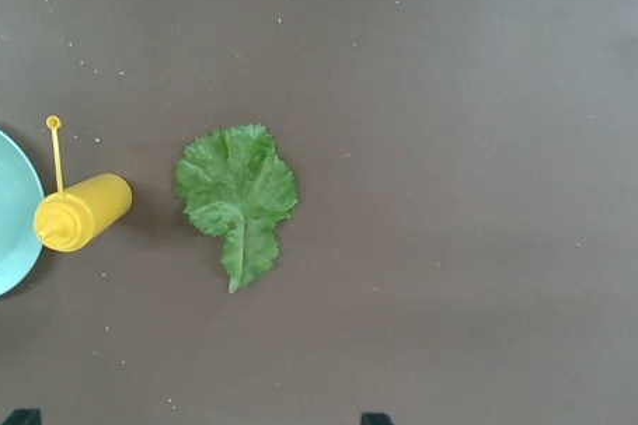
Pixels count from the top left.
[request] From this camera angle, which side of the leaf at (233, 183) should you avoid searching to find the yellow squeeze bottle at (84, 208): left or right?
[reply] right
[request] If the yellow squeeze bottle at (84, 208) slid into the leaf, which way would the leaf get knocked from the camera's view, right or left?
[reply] right
